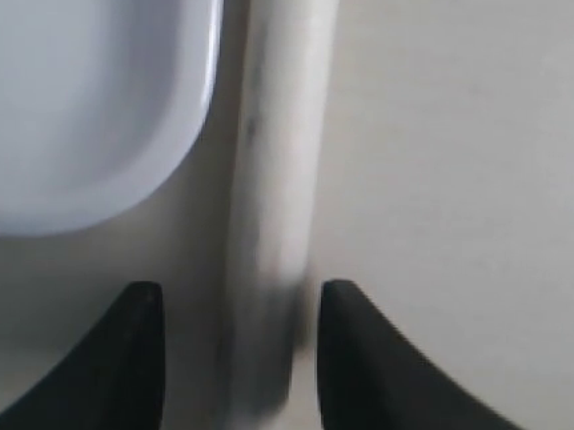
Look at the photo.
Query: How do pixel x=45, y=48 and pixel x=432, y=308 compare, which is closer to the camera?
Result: Pixel x=45, y=48.
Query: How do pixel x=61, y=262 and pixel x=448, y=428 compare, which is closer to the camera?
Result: Pixel x=448, y=428.
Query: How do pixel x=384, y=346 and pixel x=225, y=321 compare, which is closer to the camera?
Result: Pixel x=384, y=346.
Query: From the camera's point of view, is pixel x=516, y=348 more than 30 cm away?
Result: No.
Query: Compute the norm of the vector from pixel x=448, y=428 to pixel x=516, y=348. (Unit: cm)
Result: Around 6.4 cm.
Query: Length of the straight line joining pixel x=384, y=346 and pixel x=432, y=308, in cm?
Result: Around 3.8 cm.
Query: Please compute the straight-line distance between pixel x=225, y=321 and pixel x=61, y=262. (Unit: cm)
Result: Around 3.2 cm.
